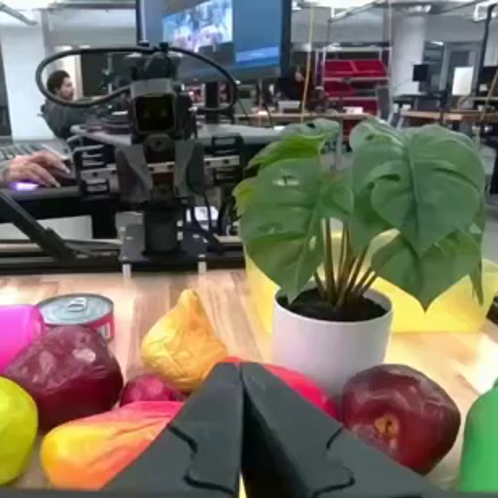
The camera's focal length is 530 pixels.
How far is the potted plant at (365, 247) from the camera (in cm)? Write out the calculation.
Actual size ≈ 13.4 cm
Endpoints: (265, 273), (483, 218)
Size in the image = √((483 − 265)² + (273 − 218)²) = 225 px
Depth = focal length × actual size / size in the image = 530 × 13.4 / 225 = 31.6 cm
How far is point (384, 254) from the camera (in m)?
0.309
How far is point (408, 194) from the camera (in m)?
0.315
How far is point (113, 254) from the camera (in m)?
0.763
